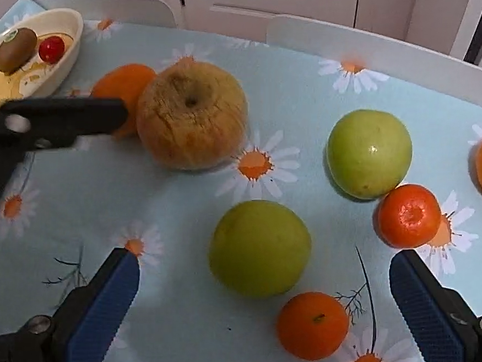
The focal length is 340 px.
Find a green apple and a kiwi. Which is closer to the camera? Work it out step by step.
Green apple: at (259, 248), depth ≈ 15.3 cm
Kiwi: at (16, 49), depth ≈ 30.0 cm
Compare the depths: 15.3 < 30.0
Closer: green apple
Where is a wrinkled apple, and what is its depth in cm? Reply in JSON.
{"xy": [192, 117], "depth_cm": 19.1}
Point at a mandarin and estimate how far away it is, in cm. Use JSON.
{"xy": [312, 325], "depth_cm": 14.6}
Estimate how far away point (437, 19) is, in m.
0.446
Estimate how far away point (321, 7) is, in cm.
115.2
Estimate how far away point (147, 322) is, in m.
0.176
